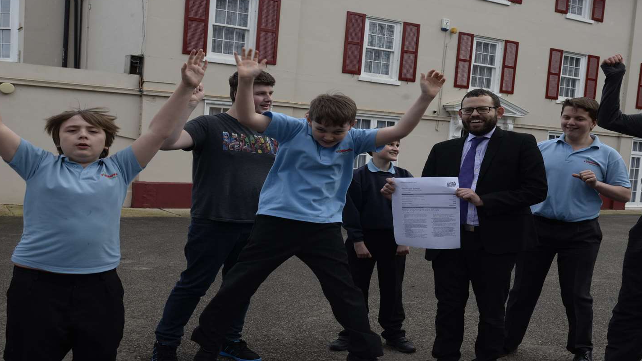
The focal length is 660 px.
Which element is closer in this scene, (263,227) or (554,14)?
(263,227)

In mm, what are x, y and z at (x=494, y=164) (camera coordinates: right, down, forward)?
(1066, -100, 4004)

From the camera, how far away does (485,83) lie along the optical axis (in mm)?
19624

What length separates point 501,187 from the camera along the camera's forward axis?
13.1 feet

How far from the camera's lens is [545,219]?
15.5 ft

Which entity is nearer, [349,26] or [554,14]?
[349,26]

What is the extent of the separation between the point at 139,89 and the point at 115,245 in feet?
41.4

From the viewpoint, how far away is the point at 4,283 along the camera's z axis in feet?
22.2

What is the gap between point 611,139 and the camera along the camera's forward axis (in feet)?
74.5

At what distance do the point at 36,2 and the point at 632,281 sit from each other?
59.9 feet

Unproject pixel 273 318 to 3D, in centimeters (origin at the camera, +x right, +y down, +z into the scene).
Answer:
(-41, 118, 564)

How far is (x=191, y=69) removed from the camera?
3206 millimetres

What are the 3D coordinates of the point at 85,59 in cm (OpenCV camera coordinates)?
(-646, -331, 1870)

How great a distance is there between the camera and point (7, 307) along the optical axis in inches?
120

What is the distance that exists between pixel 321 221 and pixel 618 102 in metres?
2.18

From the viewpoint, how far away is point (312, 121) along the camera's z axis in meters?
3.66

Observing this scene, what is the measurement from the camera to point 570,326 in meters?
4.60

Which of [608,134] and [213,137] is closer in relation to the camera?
[213,137]

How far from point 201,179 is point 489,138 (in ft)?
6.02

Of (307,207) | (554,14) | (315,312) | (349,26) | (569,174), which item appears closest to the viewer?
(307,207)

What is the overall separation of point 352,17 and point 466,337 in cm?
1319

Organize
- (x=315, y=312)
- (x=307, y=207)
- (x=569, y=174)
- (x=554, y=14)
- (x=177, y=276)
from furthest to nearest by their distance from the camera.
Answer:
(x=554, y=14) → (x=177, y=276) → (x=315, y=312) → (x=569, y=174) → (x=307, y=207)

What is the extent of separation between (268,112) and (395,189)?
106cm
